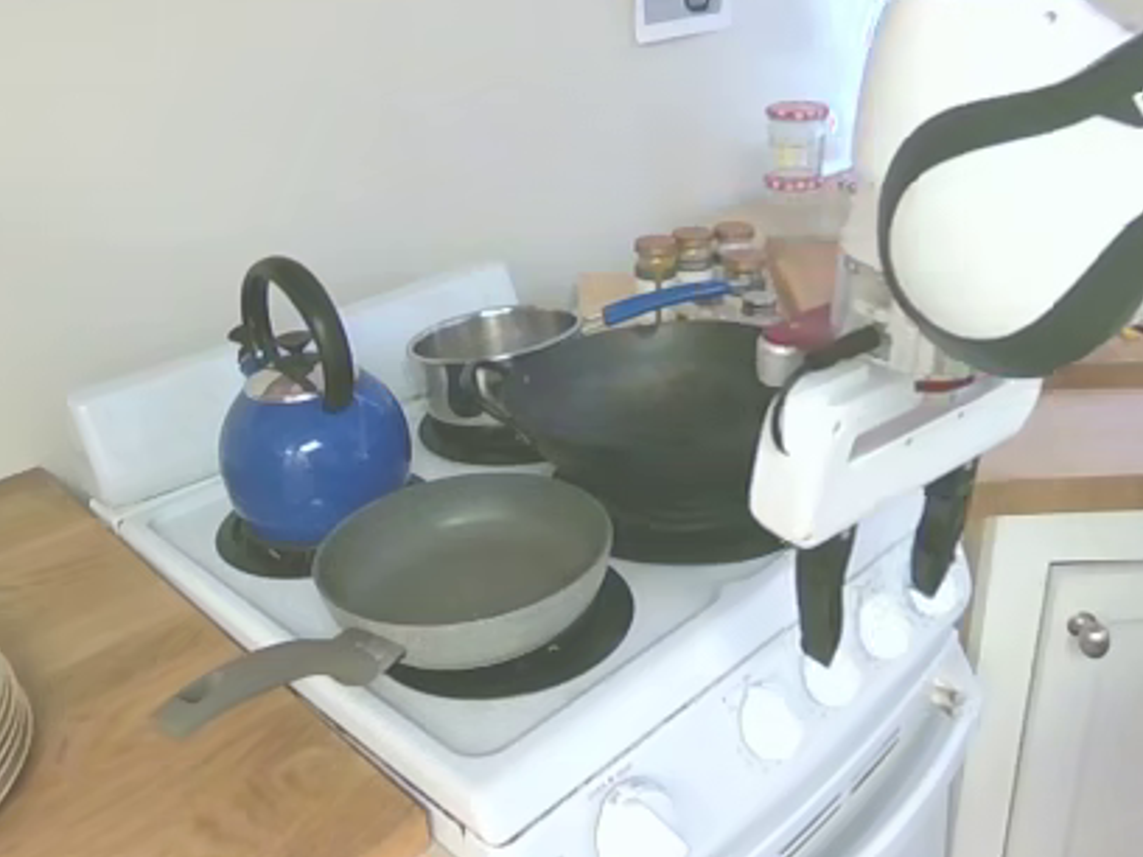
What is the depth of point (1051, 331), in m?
0.371
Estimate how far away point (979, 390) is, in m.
0.575
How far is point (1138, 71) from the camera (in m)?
0.335
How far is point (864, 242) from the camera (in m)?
0.514
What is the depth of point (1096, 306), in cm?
36.1
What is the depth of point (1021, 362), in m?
0.392
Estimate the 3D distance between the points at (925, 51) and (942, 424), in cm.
19.4
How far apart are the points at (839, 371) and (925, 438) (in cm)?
7.6
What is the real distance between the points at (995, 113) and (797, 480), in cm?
19.8
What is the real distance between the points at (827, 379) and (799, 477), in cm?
4.8
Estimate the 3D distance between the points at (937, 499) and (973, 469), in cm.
2.6
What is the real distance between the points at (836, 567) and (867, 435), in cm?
7.7
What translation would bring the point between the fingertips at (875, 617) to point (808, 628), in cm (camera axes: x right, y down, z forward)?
-4.5, 0.0, -2.4
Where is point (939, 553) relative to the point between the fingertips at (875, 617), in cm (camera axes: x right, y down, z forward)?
3.7, -3.6, 0.1
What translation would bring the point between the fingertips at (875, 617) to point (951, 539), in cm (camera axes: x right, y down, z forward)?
4.2, -4.5, -0.2
